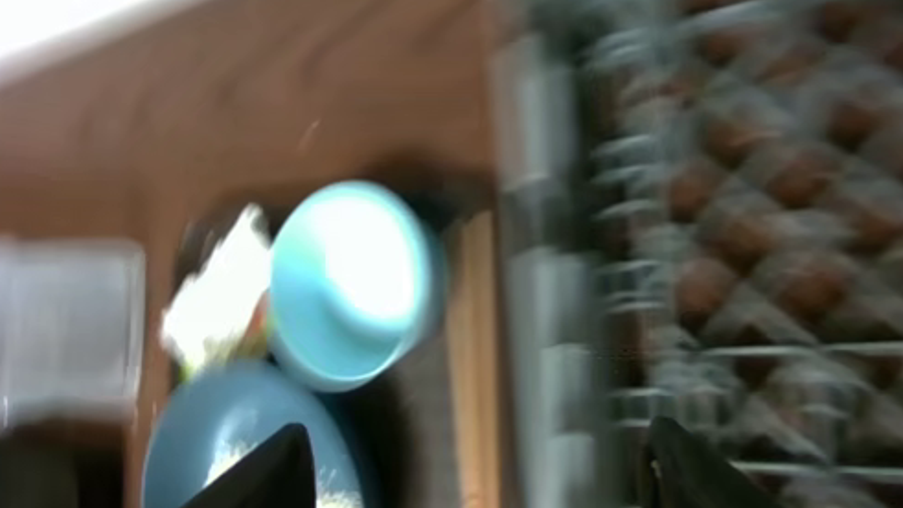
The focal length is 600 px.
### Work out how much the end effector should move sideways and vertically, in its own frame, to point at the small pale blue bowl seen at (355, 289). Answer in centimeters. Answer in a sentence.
The in-plane displacement from the gripper axis to the small pale blue bowl seen at (355, 289) amounts to 7.9 centimeters left and 12.2 centimeters down.

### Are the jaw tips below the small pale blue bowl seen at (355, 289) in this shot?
Yes.

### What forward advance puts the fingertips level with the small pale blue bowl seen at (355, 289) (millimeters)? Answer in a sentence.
The forward distance from the fingertips along the gripper's pointing direction to the small pale blue bowl seen at (355, 289) is 291 millimeters.

